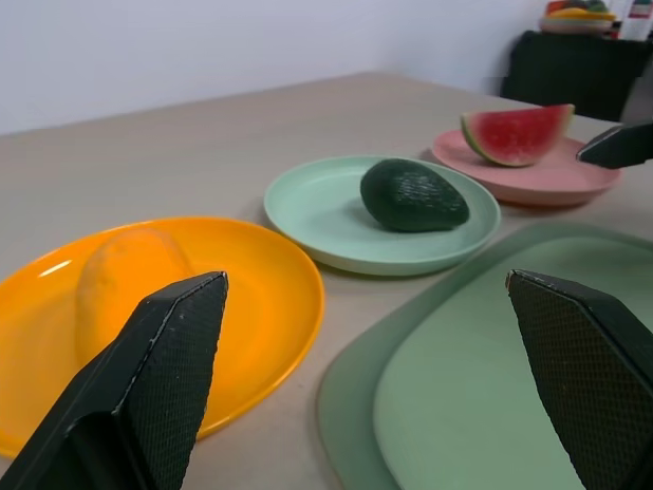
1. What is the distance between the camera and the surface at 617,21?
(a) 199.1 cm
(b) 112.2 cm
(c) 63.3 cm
(b)
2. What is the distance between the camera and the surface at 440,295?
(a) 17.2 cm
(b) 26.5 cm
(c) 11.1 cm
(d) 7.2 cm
(b)
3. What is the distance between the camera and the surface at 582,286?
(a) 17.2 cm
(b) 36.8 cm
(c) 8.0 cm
(c)
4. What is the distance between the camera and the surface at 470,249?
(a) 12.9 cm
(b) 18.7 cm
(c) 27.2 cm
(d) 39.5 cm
(c)
